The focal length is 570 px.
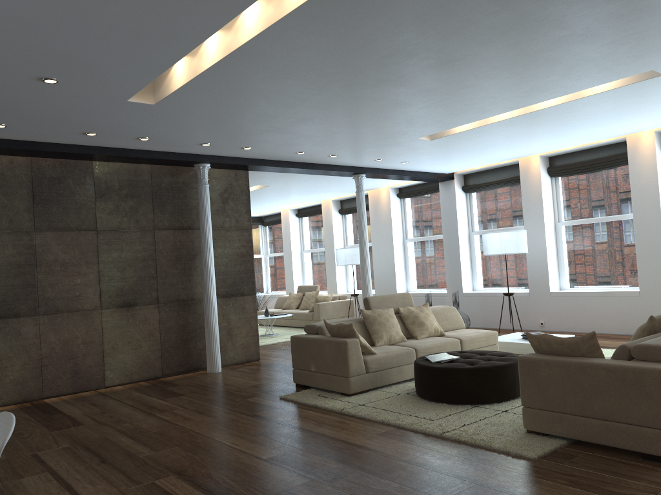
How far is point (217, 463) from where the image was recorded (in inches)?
160

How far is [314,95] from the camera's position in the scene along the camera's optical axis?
5506mm

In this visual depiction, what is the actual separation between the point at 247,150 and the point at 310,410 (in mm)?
3818

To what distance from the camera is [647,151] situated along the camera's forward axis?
8.41 m

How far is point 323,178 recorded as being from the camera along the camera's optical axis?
1059 centimetres

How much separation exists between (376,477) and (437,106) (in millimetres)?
4031

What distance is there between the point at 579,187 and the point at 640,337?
5854 millimetres

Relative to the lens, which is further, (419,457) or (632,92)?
(632,92)

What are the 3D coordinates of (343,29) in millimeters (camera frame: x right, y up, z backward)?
(93, 1531, -4023)

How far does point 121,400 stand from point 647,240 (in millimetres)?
7530

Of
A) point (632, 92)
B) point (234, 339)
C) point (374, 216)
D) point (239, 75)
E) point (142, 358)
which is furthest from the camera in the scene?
point (374, 216)

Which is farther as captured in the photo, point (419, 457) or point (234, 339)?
point (234, 339)

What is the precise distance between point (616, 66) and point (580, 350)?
9.26 ft

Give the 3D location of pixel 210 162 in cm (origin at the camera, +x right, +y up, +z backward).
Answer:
(-166, 118, -789)

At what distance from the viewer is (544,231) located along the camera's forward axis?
973 centimetres

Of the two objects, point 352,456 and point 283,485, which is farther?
point 352,456

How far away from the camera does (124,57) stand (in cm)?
425

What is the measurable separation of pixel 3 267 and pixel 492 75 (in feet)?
18.8

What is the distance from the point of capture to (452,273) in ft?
37.1

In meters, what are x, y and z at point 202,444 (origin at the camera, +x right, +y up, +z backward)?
(-1.02, -1.57, -4.55)

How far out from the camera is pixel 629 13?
407 cm

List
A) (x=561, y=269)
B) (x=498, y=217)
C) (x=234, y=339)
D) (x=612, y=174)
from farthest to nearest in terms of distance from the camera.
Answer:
(x=498, y=217)
(x=561, y=269)
(x=612, y=174)
(x=234, y=339)

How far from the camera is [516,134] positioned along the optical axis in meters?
7.89
